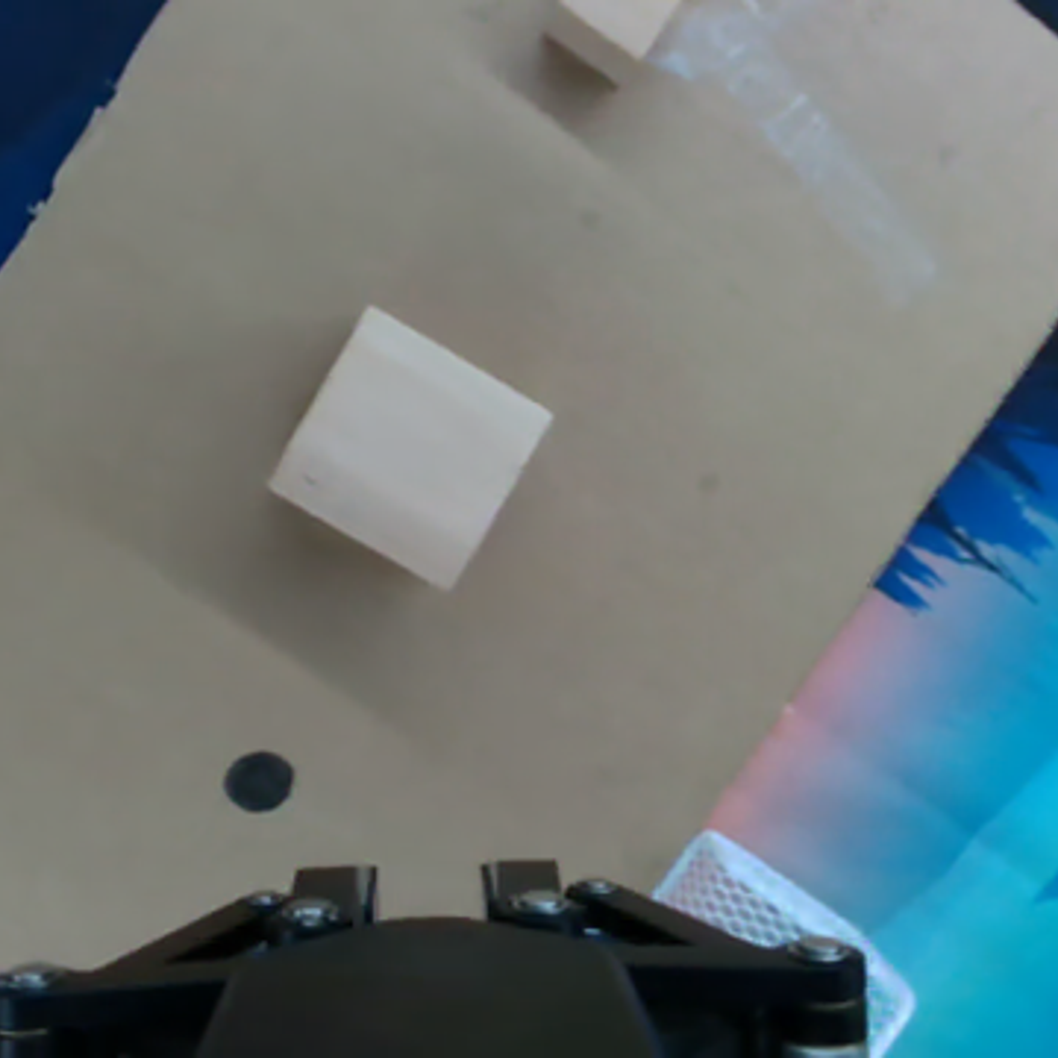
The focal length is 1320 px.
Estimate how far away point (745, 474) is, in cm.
44.1
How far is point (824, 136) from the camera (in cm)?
43.0
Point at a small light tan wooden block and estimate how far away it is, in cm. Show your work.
Pixel: (418, 436)
Endpoints: (319, 396), (502, 503)
Apparent span = sqrt((502 - 319)**2 + (503 - 396)**2) = 212 px
Physical span ~ 6.0 cm
Depth = focal length * physical span / apparent span = 1320 * 6.0 / 212 = 37.4 cm
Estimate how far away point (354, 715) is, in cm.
44.1
